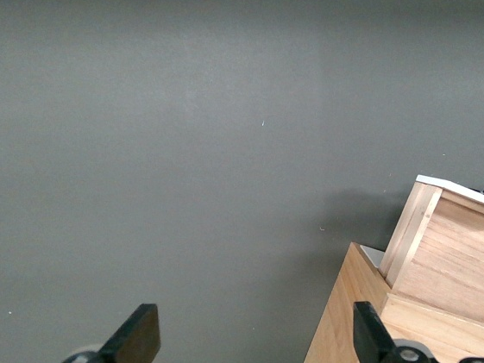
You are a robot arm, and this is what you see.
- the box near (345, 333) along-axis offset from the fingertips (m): 0.297
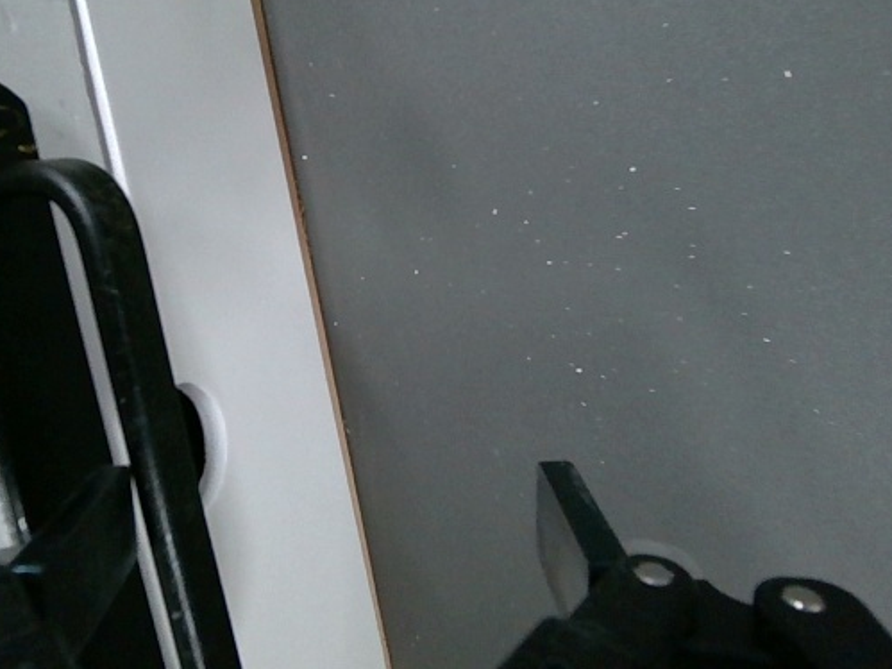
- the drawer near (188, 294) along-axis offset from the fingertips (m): 0.045
